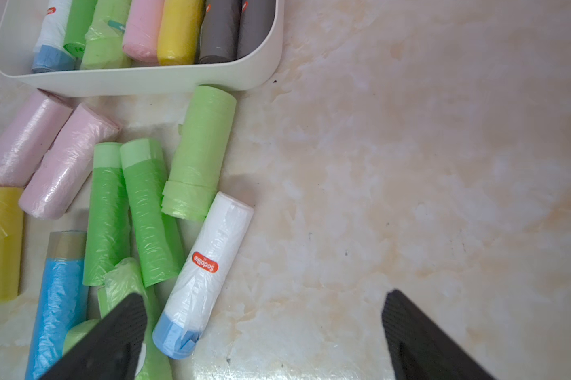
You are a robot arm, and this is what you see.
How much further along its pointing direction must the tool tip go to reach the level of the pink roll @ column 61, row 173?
Still 21.0 centimeters.
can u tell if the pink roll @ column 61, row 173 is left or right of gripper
Left, that's it.
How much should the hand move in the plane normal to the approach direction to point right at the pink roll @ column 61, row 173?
Move 23.3 centimeters left and 7.4 centimeters down.
